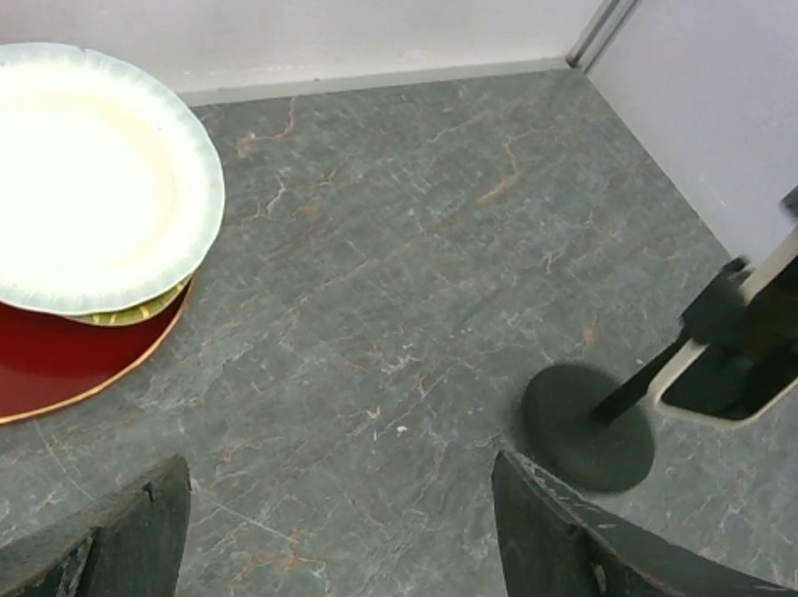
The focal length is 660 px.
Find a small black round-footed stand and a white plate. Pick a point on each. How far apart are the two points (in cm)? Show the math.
Small black round-footed stand: pixel (587, 429), depth ≈ 50.2 cm
White plate: pixel (53, 174), depth ≈ 46.6 cm
Offset in the image plane ≈ 43.2 cm
Depth offset = 50.2 − 46.6 = 3.6 cm
Straight-line distance = √(offset in the image plane² + depth offset²) = √(43.2² + 3.6²) = 43.3 cm
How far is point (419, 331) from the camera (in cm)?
55.6
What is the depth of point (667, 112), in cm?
81.2
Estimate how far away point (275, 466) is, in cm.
46.1
